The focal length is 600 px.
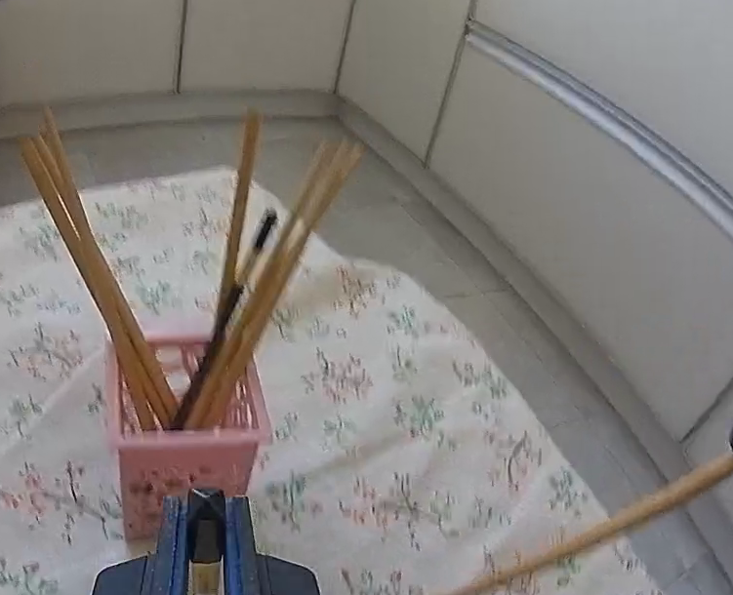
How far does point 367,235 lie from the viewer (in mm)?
1147

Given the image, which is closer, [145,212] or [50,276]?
[50,276]

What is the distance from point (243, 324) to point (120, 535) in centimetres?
14.8

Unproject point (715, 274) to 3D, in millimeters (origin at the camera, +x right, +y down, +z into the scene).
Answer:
(492, -46, 735)

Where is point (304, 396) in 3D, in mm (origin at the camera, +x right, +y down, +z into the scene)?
(-45, 72, 436)

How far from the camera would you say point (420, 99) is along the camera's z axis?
3.998 ft

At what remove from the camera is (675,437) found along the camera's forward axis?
2.678ft

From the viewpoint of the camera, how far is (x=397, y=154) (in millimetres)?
1359

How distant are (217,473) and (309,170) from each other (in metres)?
1.077

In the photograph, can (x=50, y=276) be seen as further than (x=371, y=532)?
Yes

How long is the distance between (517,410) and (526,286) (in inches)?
25.37

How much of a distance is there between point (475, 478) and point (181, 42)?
1.123 metres

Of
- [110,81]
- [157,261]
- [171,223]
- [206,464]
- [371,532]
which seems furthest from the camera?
[110,81]

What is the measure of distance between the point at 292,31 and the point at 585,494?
119.9 cm

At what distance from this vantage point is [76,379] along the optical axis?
378 mm

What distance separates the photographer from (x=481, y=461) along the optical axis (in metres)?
0.435

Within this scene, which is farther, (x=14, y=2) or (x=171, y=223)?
(x=14, y=2)

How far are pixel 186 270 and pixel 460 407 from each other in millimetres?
254

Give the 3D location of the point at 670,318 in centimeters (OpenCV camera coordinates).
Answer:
(45.5, 1.7, 81.1)

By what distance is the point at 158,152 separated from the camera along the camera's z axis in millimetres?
1201

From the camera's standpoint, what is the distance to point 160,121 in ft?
4.243

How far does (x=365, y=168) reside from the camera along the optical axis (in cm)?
136.8

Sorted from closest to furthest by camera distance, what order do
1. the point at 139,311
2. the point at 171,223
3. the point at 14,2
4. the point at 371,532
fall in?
the point at 371,532 → the point at 139,311 → the point at 171,223 → the point at 14,2
